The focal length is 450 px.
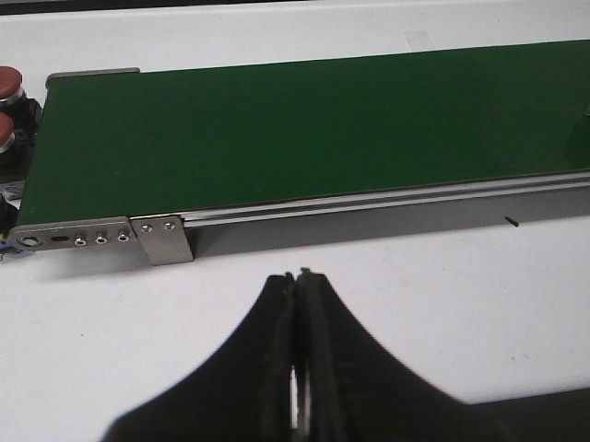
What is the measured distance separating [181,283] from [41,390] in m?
0.12

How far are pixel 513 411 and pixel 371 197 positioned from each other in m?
0.17

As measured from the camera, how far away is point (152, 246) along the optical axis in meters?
0.34

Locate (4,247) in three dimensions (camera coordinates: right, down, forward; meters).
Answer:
(-0.224, 0.036, 0.350)

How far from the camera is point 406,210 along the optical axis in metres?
0.41

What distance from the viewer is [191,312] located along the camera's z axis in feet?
1.14

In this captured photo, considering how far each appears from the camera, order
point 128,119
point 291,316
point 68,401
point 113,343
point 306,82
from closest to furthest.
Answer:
point 291,316 < point 68,401 < point 113,343 < point 128,119 < point 306,82

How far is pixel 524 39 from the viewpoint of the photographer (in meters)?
0.55

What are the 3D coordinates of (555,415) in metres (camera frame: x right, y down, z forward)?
(0.175, 0.145, 0.307)

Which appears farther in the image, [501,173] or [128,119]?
[128,119]

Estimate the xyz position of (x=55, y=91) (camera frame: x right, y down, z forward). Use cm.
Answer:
(-20.0, -9.1, 37.9)

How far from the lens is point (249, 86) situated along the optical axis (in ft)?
1.28

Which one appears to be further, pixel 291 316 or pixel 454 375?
pixel 454 375

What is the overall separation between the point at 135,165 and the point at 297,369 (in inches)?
10.62

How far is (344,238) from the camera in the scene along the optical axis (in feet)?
1.27

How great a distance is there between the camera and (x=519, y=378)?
327mm

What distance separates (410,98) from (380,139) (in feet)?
0.19

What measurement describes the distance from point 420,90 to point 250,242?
0.20 m

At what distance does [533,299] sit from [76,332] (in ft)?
1.15

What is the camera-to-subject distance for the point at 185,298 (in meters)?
0.35

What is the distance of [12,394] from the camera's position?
31.2 centimetres

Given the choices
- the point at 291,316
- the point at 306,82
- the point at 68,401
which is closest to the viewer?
the point at 291,316
